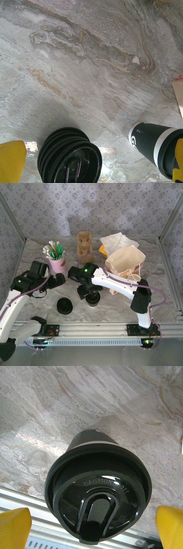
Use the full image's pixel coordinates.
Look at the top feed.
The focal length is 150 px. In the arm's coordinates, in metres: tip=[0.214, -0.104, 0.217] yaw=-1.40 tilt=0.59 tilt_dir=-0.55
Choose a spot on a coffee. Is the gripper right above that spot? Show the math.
Coffee: pixel (156, 143)
Where the gripper would land: (56, 108)
Gap right in the picture ≈ 0.155 m
Gap up in the picture ≈ -0.056 m
Picture right, in the arm's axes = (cos(yaw), sin(yaw)) = (cos(-1.40), sin(-1.40)) = (0.170, -0.985)
Picture up, in the arm's axes = (-sin(yaw), cos(yaw)) = (0.985, 0.170)
Move = gap right × picture right + gap up × picture up = 0.155 × (0.170, -0.985) + (-0.056) × (0.985, 0.170) = (-0.029, -0.162) m
Goal = tip + move = (0.214, -0.104) + (-0.029, -0.162) = (0.185, -0.266) m
Distance to move = √((-0.029)² + (-0.162)²) = 0.165 m
Lined up (within 0.02 m)? 0.165 ≥ 0.02, so no
